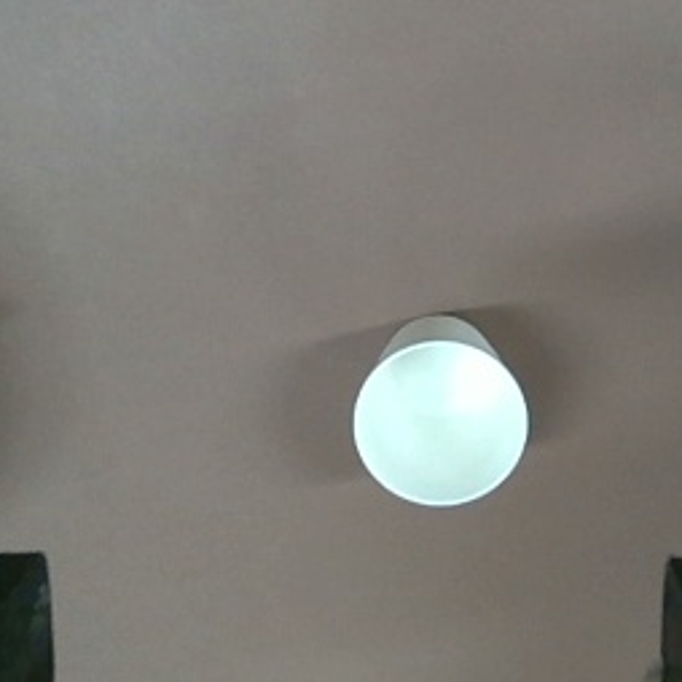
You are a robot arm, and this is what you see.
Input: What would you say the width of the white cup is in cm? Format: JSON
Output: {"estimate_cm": 7}
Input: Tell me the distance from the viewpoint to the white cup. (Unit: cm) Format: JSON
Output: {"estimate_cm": 45}
